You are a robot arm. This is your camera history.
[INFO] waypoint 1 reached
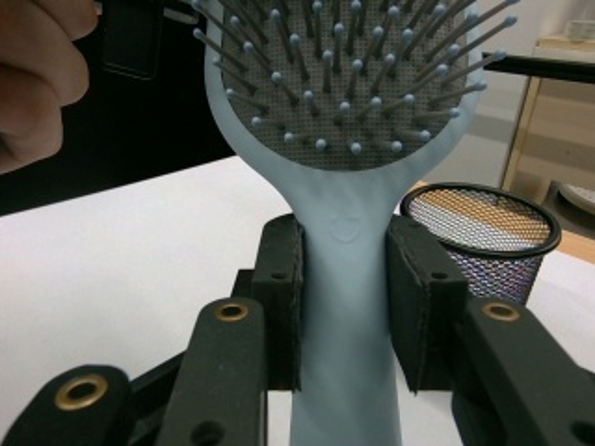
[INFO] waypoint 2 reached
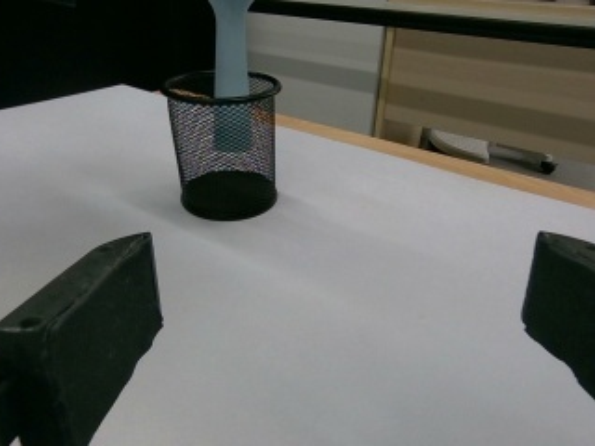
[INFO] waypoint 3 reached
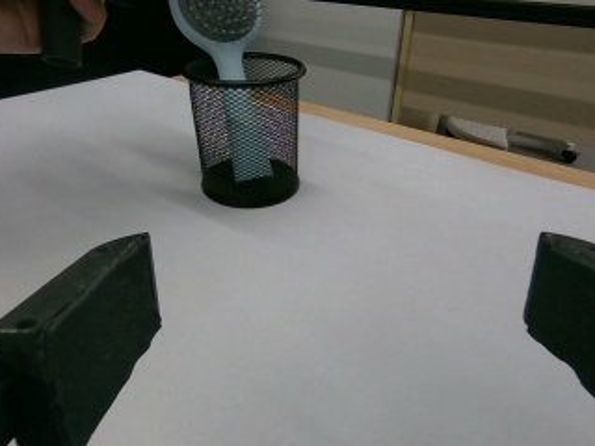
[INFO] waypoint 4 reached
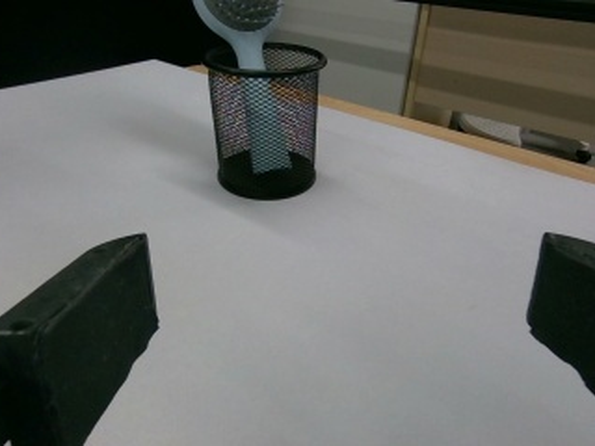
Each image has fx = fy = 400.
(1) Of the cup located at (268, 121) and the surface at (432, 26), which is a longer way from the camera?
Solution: surface at (432, 26)
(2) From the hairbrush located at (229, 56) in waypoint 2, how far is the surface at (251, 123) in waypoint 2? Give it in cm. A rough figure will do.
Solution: 6
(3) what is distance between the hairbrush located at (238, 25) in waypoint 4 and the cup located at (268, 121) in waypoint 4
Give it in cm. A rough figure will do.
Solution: 8
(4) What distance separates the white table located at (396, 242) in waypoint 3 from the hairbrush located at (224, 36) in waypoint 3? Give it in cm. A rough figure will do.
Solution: 20
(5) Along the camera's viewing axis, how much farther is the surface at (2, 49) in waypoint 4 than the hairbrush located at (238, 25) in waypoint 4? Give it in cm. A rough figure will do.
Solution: 55
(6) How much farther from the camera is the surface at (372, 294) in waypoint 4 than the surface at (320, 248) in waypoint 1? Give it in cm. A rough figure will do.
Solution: 14
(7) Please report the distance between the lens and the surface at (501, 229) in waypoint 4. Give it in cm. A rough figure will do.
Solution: 30
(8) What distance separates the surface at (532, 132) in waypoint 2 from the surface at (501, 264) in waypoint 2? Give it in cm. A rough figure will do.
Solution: 121
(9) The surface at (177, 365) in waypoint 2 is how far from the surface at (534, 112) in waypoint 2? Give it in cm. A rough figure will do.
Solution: 139
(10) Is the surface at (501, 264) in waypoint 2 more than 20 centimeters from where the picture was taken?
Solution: yes
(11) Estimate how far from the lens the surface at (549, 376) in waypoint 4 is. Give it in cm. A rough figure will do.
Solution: 19
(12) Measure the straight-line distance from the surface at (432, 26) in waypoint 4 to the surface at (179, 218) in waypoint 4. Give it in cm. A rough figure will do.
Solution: 135
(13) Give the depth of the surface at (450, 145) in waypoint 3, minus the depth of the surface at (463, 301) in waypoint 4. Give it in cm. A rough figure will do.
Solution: 24
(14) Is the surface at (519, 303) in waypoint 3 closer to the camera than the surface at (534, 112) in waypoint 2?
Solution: yes
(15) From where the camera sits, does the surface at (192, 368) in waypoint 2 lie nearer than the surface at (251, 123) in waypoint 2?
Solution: yes
